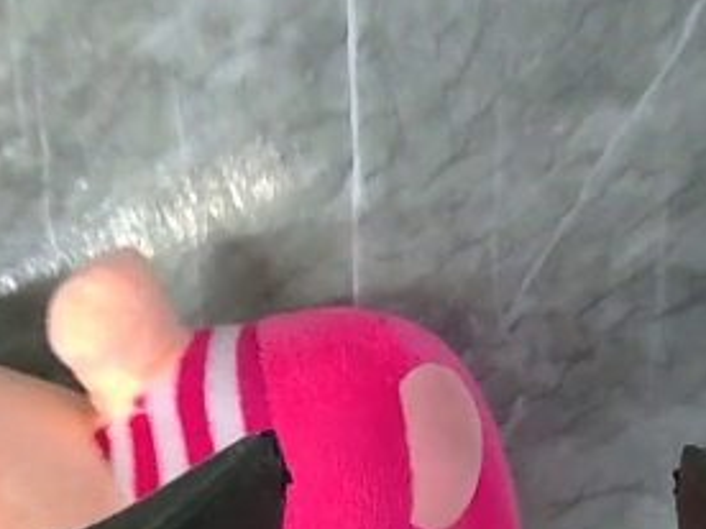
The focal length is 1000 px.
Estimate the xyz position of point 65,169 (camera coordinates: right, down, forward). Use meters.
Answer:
(-0.068, -0.022, 0.258)

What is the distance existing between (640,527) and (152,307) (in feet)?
0.44

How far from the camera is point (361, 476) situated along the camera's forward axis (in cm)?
18.8

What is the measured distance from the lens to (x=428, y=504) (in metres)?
0.19

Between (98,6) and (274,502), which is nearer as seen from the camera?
(274,502)

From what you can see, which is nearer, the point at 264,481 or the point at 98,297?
the point at 264,481

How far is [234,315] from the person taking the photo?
255mm

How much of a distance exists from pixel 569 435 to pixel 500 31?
0.10 metres

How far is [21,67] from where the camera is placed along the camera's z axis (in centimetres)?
25.7

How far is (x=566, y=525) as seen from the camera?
248 millimetres

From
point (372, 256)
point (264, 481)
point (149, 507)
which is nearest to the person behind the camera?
point (149, 507)

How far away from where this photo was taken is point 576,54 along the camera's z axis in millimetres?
240

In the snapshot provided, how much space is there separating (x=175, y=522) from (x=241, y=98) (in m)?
0.16

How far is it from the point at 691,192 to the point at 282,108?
10.1cm

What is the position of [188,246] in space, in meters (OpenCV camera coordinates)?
(-0.039, -0.004, 0.255)

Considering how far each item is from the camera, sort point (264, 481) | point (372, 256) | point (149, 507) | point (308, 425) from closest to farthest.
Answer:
point (149, 507), point (264, 481), point (308, 425), point (372, 256)

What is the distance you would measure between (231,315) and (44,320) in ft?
0.15

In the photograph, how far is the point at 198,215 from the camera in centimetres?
25.4

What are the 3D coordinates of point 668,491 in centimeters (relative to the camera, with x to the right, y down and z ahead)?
(8.0, 5.8, 24.4)

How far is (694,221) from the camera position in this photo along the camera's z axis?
0.24 metres

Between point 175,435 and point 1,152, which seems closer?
point 175,435

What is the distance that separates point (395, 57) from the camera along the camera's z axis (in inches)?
9.66

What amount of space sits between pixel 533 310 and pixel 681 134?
5.6 centimetres
